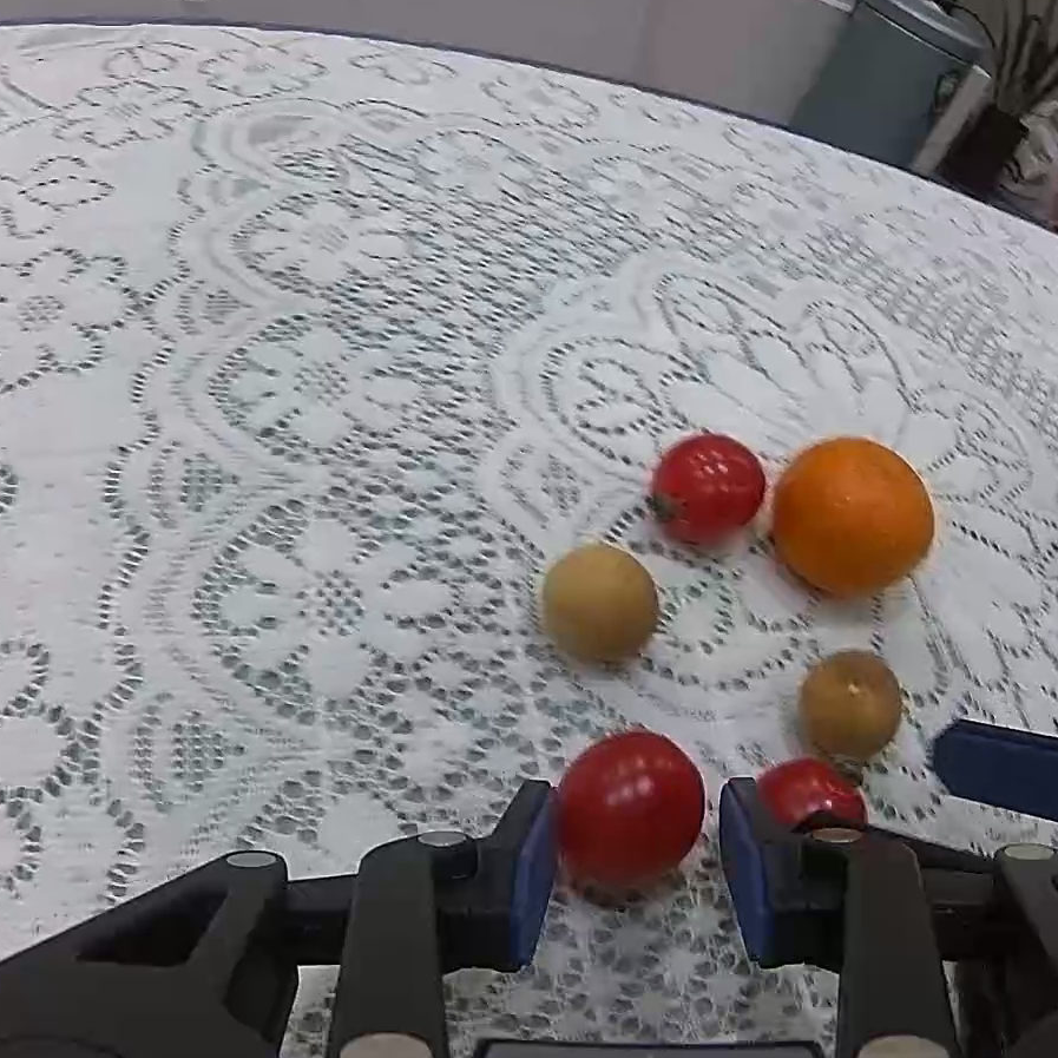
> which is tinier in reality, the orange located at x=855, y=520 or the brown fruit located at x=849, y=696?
brown fruit
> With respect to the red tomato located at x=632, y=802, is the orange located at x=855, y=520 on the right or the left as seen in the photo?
right
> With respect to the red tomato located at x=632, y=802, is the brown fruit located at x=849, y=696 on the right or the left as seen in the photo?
right
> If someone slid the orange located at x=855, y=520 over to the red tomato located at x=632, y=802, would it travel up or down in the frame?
down
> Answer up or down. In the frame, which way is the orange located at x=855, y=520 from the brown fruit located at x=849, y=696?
up
